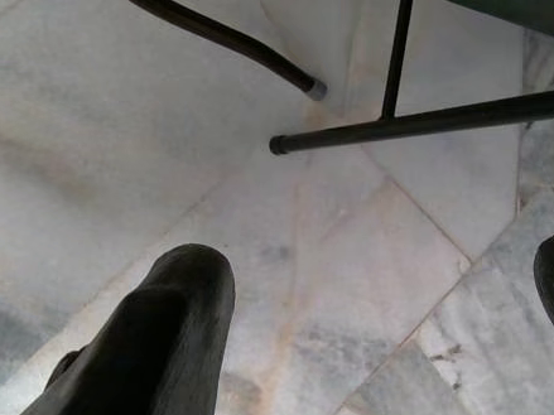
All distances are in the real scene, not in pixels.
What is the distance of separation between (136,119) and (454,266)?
452 millimetres

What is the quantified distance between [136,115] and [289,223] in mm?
227

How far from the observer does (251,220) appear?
652mm

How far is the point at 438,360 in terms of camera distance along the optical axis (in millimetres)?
663

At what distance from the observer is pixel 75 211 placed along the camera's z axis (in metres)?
0.632

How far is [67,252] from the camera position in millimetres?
629

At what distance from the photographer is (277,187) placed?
658 millimetres

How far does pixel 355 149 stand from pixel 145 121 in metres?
0.264

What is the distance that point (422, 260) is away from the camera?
0.672m

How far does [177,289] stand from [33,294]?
61.5 cm

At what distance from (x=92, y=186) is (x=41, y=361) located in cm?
21.5

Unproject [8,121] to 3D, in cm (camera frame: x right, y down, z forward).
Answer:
(-31.1, -9.9, 62.9)

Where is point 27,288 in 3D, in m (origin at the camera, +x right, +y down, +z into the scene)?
(-0.293, 0.096, 0.623)

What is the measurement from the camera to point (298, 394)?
63.9 cm

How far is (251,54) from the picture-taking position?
0.587 metres

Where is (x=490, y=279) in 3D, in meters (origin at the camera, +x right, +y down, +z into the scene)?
(0.294, 0.099, 0.681)

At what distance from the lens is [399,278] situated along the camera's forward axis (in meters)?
0.666

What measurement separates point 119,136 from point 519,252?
1.806ft
